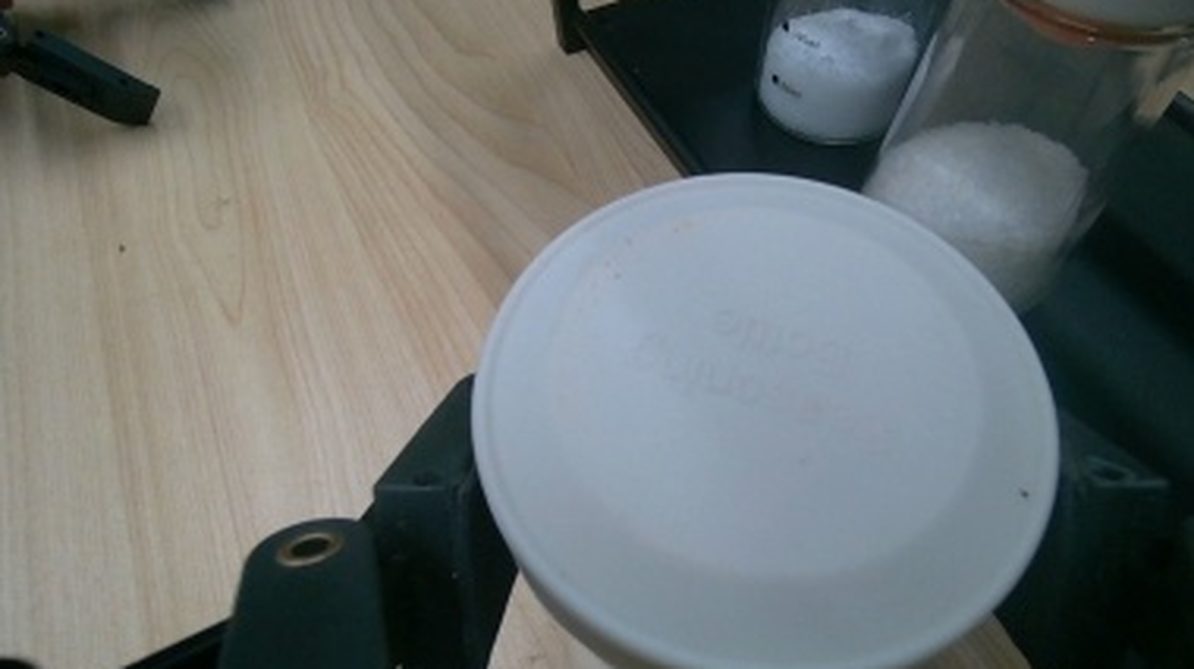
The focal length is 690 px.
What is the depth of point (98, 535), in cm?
19.7
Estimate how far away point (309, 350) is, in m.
0.231
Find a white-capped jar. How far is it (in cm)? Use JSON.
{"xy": [1057, 64], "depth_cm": 14.7}
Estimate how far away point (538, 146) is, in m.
0.285
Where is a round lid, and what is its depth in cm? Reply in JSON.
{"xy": [765, 413], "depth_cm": 6.9}
